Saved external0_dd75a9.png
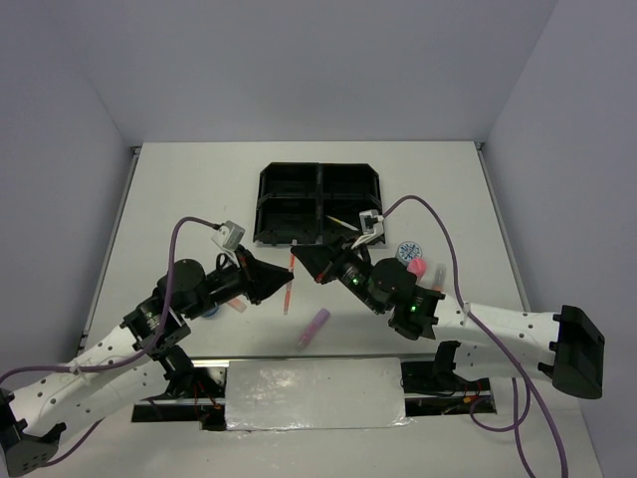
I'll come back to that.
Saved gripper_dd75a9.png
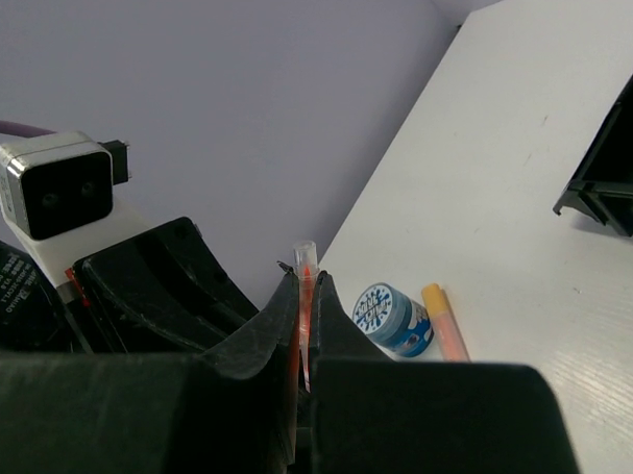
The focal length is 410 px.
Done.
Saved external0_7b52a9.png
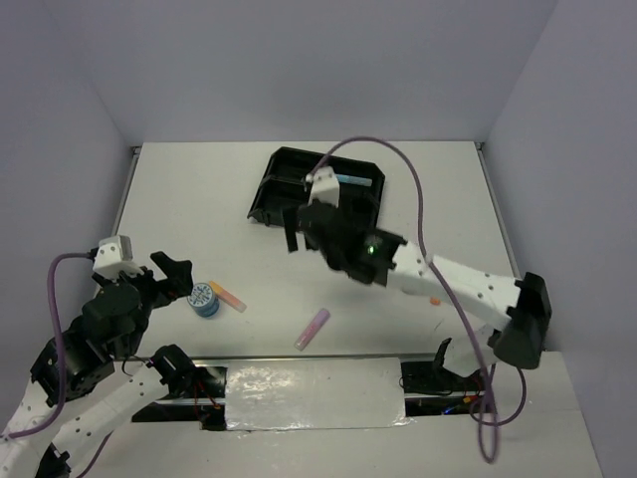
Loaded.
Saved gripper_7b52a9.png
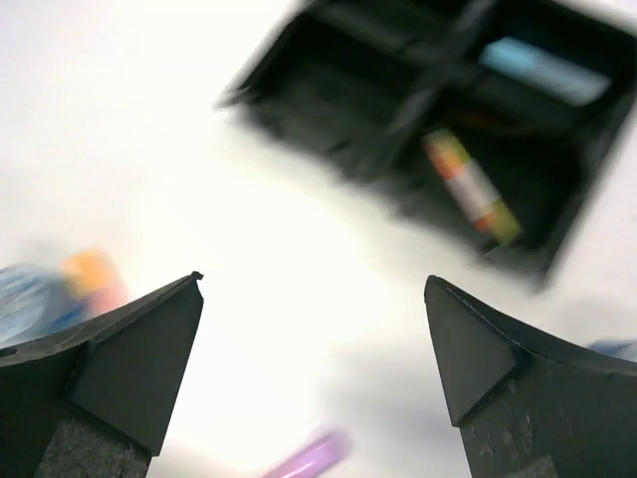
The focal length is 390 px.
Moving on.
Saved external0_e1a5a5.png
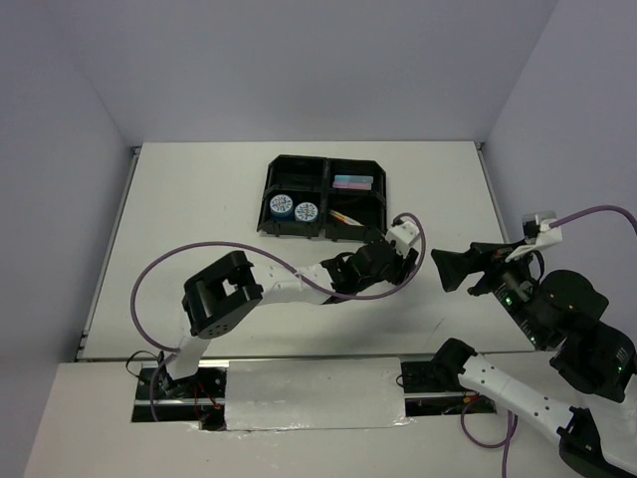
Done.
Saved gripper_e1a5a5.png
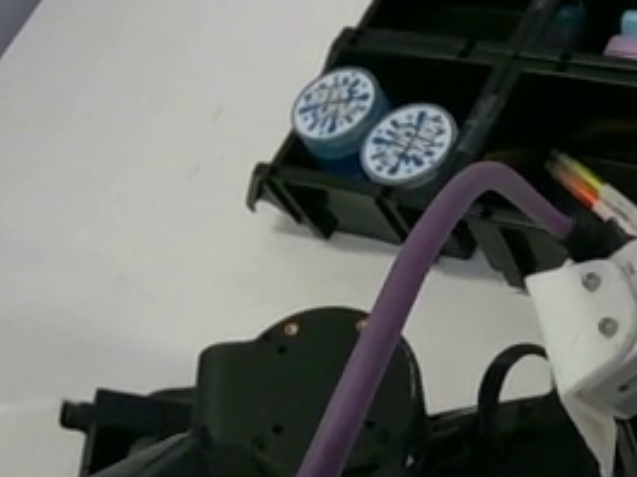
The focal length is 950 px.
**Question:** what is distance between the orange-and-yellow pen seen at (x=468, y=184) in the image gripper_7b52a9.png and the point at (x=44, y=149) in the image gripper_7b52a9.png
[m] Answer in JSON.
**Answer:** {"value_m": 0.467}

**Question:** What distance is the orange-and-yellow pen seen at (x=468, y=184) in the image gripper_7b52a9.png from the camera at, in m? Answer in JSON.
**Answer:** {"value_m": 0.390}

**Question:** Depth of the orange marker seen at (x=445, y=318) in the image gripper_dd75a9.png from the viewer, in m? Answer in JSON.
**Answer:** {"value_m": 0.439}

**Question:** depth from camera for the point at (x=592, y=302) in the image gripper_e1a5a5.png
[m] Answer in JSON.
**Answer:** {"value_m": 0.277}

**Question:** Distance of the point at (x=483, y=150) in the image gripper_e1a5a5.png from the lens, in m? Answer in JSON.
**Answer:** {"value_m": 0.572}

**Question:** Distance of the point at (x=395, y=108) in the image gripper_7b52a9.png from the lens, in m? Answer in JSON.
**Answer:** {"value_m": 0.413}

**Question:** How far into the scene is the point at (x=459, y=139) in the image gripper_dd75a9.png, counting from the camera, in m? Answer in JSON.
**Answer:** {"value_m": 0.596}

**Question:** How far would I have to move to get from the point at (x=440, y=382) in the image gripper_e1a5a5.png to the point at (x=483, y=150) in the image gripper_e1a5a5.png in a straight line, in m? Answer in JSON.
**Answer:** {"value_m": 0.144}

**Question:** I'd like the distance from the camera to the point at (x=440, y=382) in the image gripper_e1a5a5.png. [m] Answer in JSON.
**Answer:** {"value_m": 0.578}

